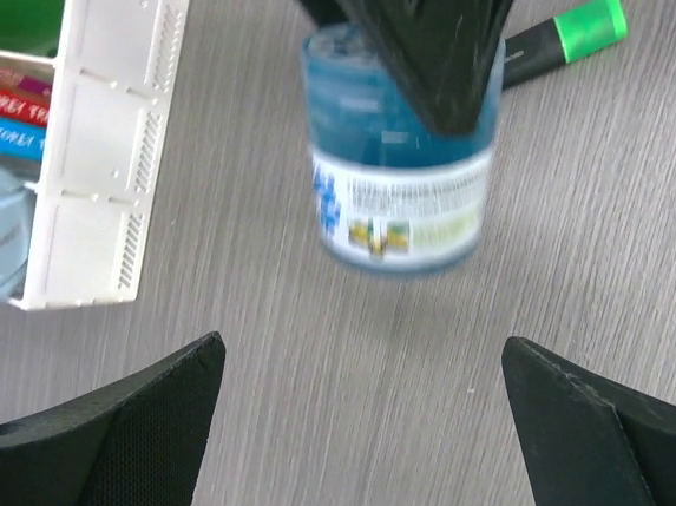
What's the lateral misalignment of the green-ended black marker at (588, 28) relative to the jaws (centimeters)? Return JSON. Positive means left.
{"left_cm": -11.8}
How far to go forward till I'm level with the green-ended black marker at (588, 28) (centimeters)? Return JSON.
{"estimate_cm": 18.3}
